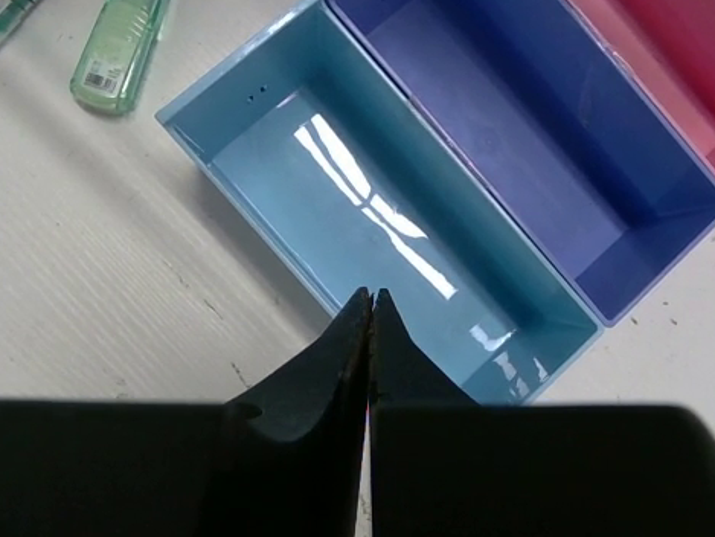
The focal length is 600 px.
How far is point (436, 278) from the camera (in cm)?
28.9
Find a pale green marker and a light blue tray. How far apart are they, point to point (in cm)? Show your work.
Pale green marker: pixel (110, 73), depth ≈ 26.5 cm
Light blue tray: pixel (296, 124), depth ≈ 28.4 cm
Offset across the image ≈ 8.3 cm
Depth offset = 28.4 − 26.5 = 1.9 cm
Total distance = √(offset across the image² + depth offset²) = √(8.3² + 1.9²) = 8.5 cm
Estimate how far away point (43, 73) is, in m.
0.27
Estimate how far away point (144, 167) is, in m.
0.28
